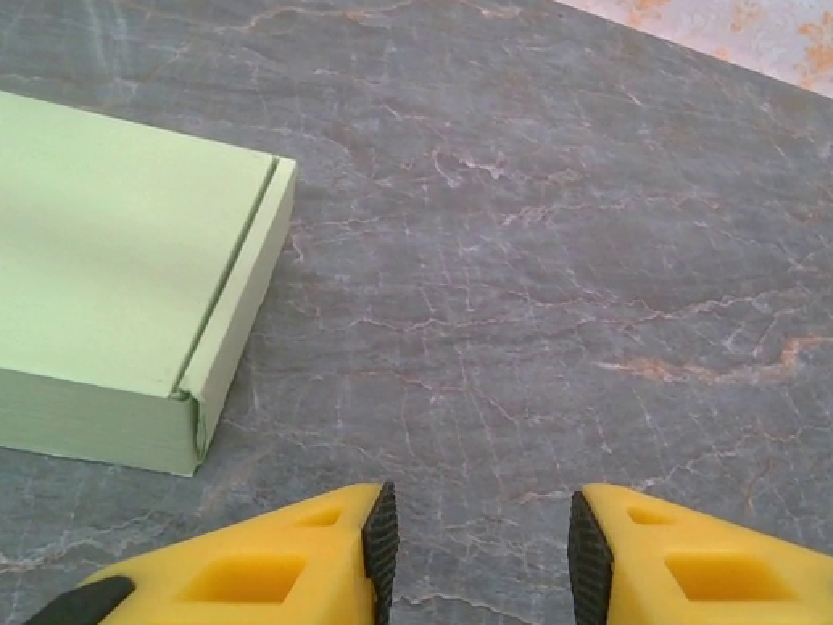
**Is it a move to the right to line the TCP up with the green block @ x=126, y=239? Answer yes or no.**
No

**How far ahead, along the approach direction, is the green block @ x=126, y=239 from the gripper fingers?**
4.1 in

